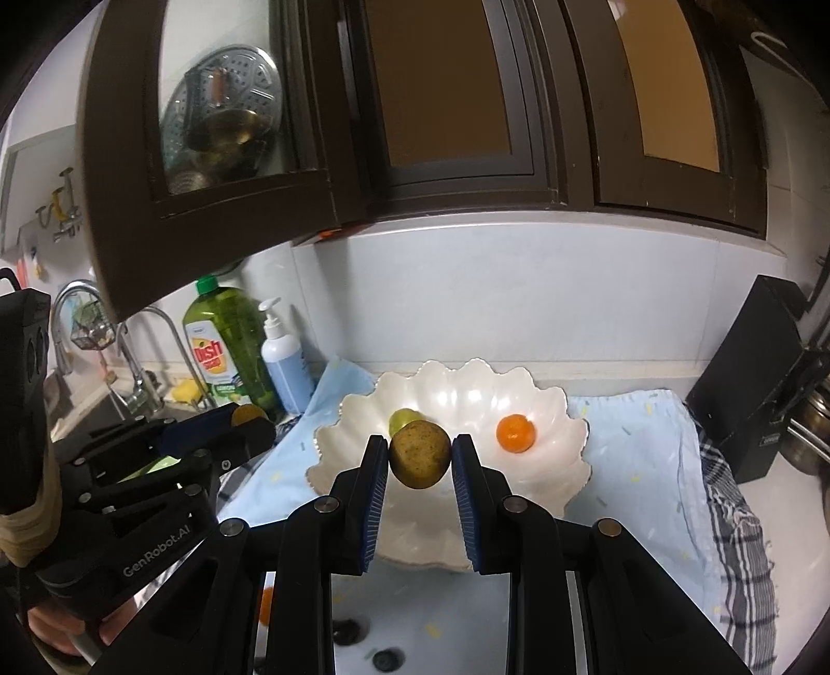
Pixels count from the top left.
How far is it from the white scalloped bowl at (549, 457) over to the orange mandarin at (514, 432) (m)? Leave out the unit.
0.049
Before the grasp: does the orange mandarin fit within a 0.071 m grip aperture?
Yes
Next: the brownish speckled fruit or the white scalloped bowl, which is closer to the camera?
brownish speckled fruit
